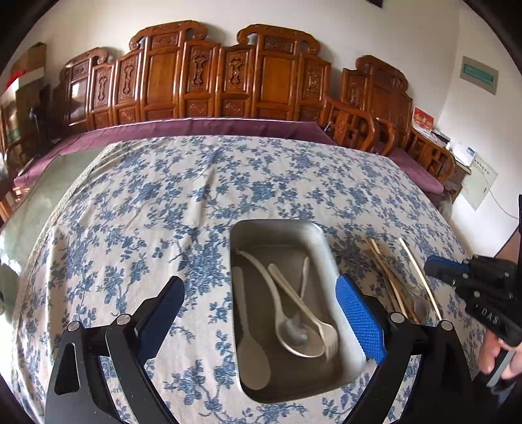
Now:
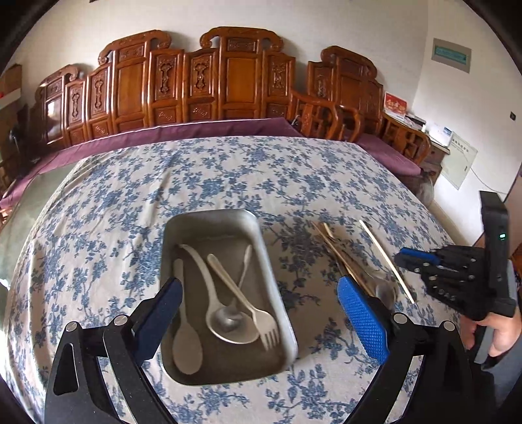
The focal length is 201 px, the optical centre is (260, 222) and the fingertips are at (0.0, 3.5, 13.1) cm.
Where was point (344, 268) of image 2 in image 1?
[389, 284]
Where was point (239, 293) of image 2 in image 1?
[303, 306]
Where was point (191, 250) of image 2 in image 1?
[252, 259]
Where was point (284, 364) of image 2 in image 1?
[343, 375]
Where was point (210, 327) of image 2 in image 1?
[282, 342]
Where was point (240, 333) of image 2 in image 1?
[305, 346]
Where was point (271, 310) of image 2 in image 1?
[333, 324]
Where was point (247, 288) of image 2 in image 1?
[307, 300]
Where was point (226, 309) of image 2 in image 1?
[292, 321]
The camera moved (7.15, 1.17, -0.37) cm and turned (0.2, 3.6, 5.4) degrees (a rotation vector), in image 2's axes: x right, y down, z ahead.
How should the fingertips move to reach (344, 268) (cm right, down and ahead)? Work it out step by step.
In image 1: (389, 284)
Lens distortion: too large to triangulate
Depth by eye ≈ 28.2 cm
Right of the camera ≈ 12.8 cm
Down from the camera ≈ 7.1 cm
Offset = (right, down, depth) - fingertips = (12.8, 7.1, 28.2) - (0.0, 3.5, 13.1) = (12.8, 3.6, 15.1) cm
Between the fingers? no
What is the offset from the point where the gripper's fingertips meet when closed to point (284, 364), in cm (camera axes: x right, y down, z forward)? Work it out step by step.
In image 1: (343, 375)
Lens distortion: too large to triangulate
Depth by eye ≈ 17.1 cm
Right of the camera ≈ 2.5 cm
Down from the camera ≈ 14.9 cm
Offset = (right, down, depth) - fingertips = (2.5, 14.9, 17.1) - (0.0, 3.5, 13.1) = (2.5, 11.4, 4.0) cm
Between the fingers? no
